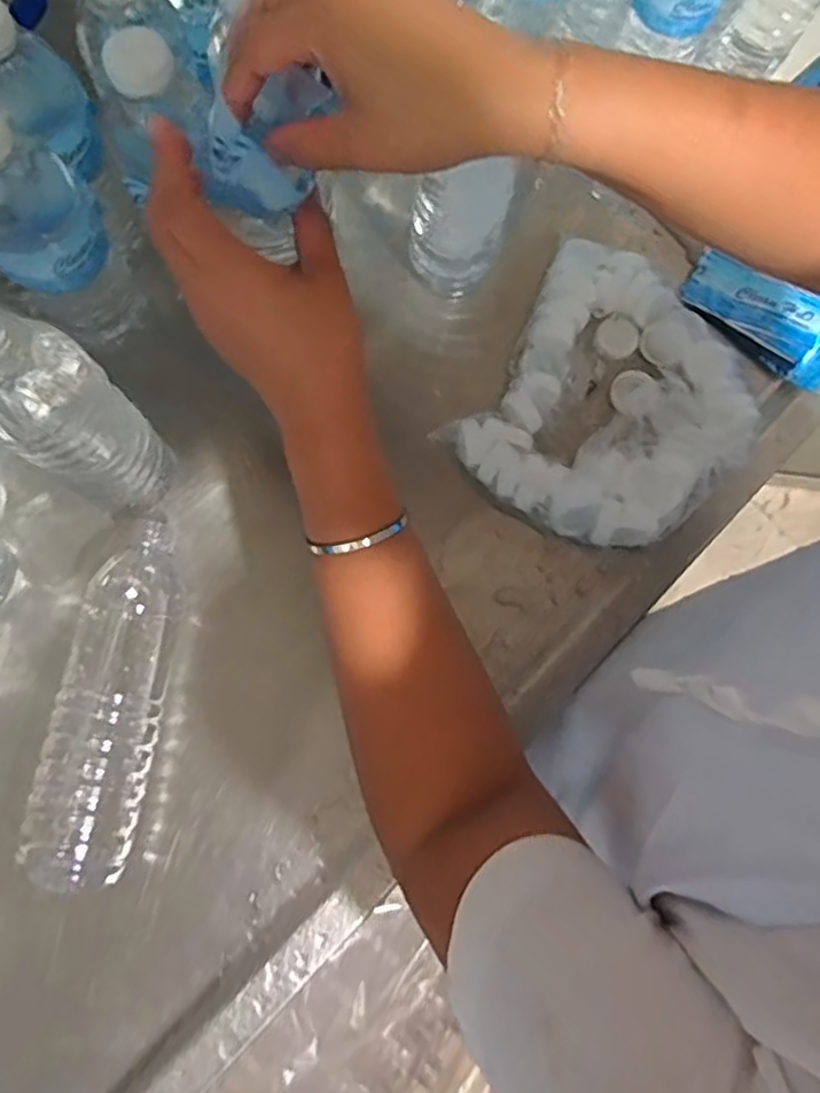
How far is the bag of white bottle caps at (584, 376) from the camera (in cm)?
50.9
